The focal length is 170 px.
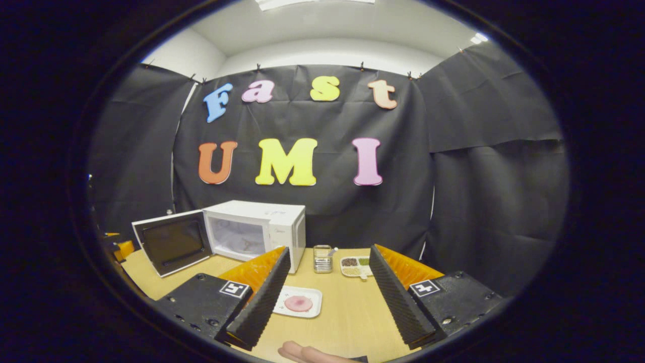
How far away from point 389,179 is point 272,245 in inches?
28.90

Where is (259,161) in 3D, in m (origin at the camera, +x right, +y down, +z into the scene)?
(-0.383, -0.160, 0.899)

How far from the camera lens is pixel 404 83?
34.43 inches

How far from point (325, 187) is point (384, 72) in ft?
3.617

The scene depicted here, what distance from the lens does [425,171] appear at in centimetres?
85.1

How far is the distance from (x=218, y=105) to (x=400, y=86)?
1331mm

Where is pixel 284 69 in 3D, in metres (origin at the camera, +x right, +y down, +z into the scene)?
(-0.288, -0.959, 0.870)

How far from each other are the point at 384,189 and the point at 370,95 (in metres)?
0.704

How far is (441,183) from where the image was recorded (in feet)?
2.489

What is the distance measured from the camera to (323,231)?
88.8 cm

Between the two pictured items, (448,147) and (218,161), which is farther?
(218,161)

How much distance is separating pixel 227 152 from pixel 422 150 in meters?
1.228

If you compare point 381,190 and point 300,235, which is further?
point 381,190

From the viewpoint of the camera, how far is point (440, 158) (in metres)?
0.766

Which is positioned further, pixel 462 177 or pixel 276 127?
pixel 276 127

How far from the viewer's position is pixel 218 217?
538 mm

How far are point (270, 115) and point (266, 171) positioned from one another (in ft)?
1.325

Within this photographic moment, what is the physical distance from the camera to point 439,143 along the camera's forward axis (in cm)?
75.8

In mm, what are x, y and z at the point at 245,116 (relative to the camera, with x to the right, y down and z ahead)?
(-507, -502, 877)

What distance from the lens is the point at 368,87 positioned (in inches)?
35.11

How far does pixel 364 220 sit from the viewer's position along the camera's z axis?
2.925ft

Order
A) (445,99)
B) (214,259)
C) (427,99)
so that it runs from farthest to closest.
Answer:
(427,99), (445,99), (214,259)

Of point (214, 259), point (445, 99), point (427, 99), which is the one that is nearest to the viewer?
point (214, 259)
